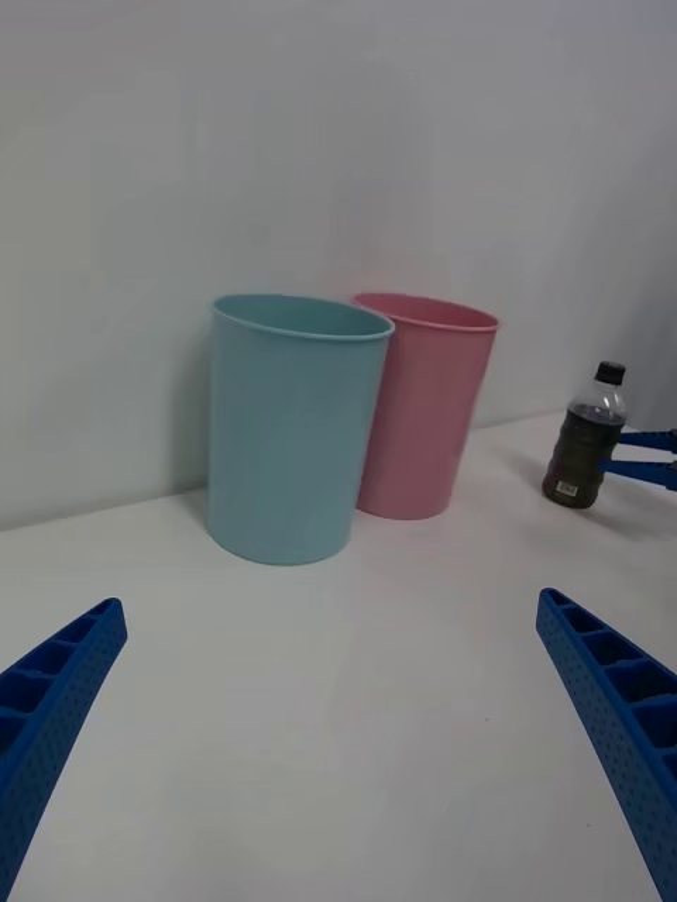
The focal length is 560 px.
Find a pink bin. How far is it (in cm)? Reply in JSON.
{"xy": [433, 374], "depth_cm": 53.2}
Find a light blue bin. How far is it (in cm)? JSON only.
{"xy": [292, 405], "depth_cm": 42.5}
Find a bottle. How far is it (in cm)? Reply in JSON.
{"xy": [593, 424], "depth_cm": 65.8}
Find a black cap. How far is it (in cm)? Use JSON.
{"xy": [612, 374], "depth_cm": 66.3}
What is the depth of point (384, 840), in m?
0.286
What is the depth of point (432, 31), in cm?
56.7
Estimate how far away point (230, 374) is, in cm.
43.4
